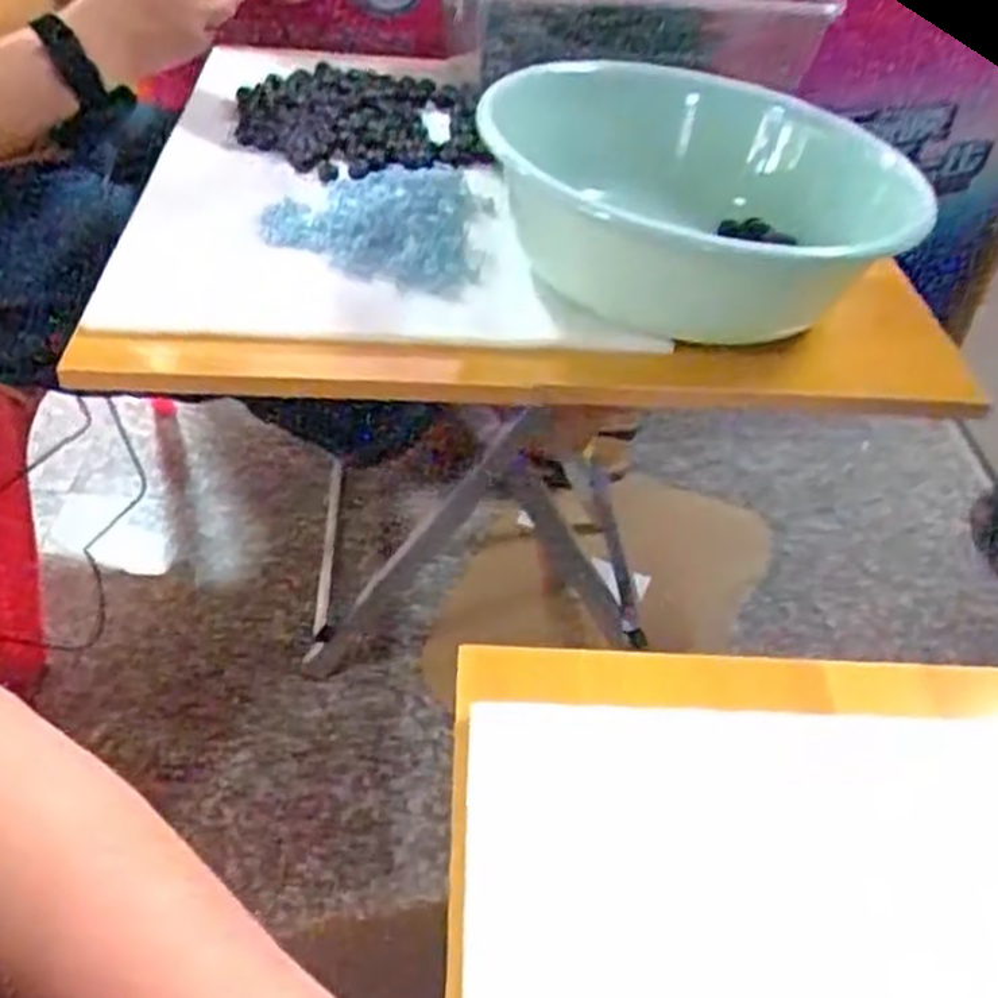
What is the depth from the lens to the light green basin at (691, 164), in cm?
76.0
